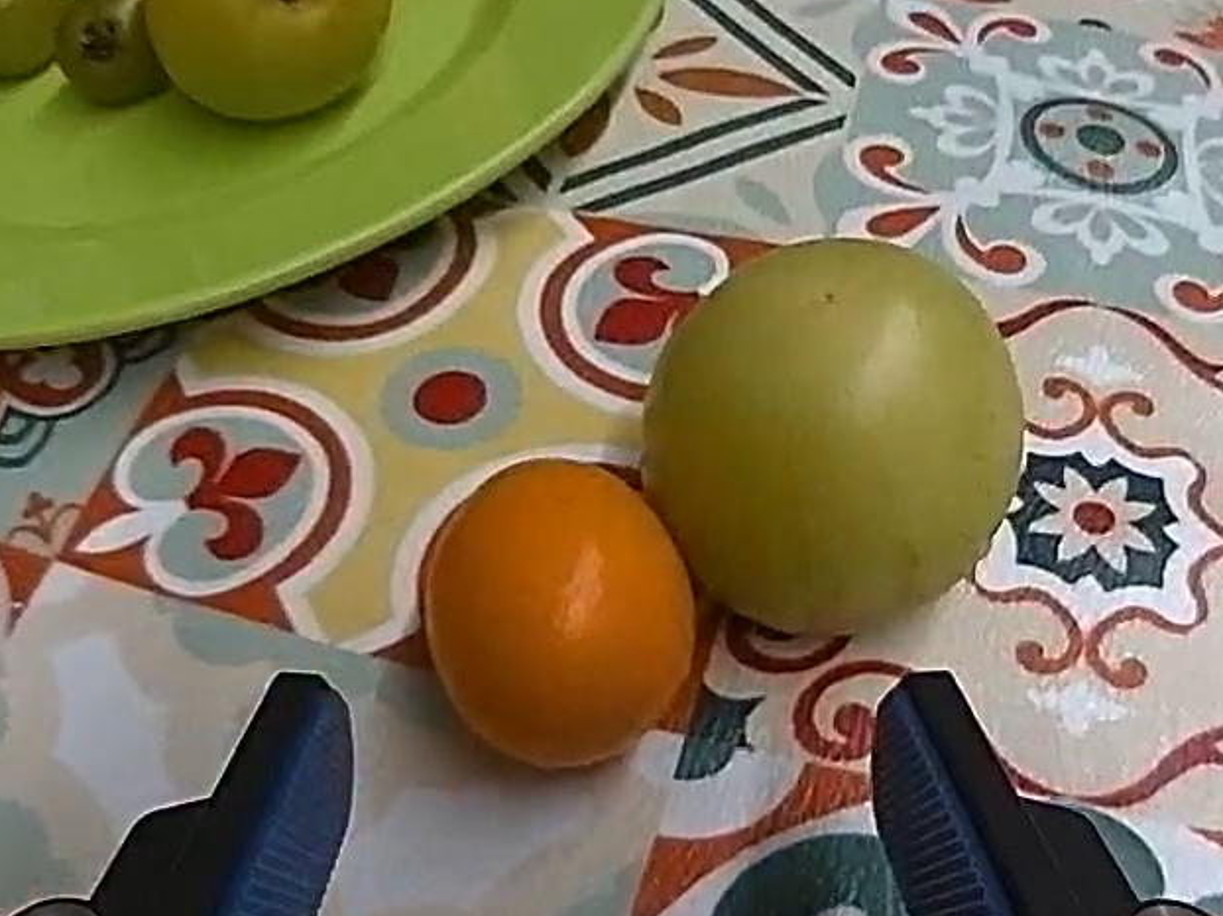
(1) how wide the orange @ [555, 594] is? I need it in cm. Just the number.
Solution: 3.1
(2) Estimate, in the real 3D scene, the distance from the large green apple @ [828, 443] to the orange @ [555, 594]. I need it in cm. Just the number.
Solution: 3.5
(3) I want to know how far the large green apple @ [828, 443] is from the camera. I need it in cm. Just the number.
Solution: 13.5
